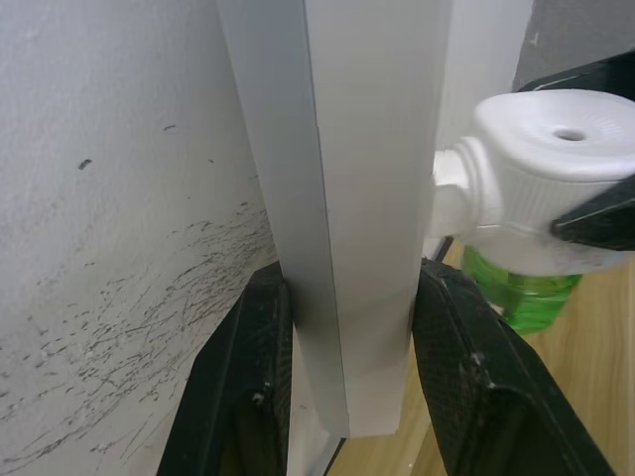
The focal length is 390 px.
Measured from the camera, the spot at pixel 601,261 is 10.4 centimetres away.
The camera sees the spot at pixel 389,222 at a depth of 6.9 centimetres.
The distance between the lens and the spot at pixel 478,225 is 10.8 centimetres.
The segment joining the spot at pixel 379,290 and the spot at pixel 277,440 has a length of 3.3 centimetres.
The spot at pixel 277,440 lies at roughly 6.4 centimetres from the camera.
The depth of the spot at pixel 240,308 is 7.5 centimetres.
